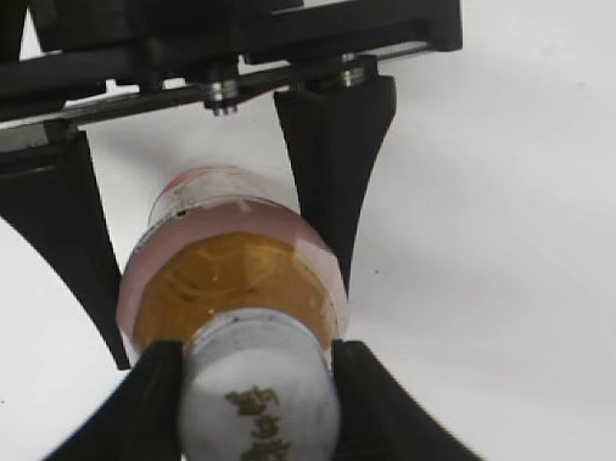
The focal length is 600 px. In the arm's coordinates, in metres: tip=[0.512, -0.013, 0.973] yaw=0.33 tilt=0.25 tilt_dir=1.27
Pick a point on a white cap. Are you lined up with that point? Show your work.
White cap: at (258, 414)
Spot straight below the gripper: (258, 387)
Gap right in the picture ≈ -0.003 m
Gap up in the picture ≈ 0.005 m (measured in the arm's xy plane; from this camera angle, the point appears below the landing spot)
Picture right, in the arm's axes = (cos(yaw), sin(yaw)) = (cos(0.33), sin(0.33)) = (0.946, 0.324)
Picture up, in the arm's axes = (-sin(yaw), cos(yaw)) = (-0.324, 0.946)
Move = gap right × picture right + gap up × picture up = -0.003 × (0.946, 0.324) + 0.005 × (-0.324, 0.946) = (-0.004, 0.004) m
New position = tip + move = (0.512, -0.013) + (-0.004, 0.004) = (0.508, -0.009) m
Distance to move = √((-0.004)² + 0.004²) = 0.006 m
Lined up (within 0.02 m)? 0.006 < 0.02, so yes
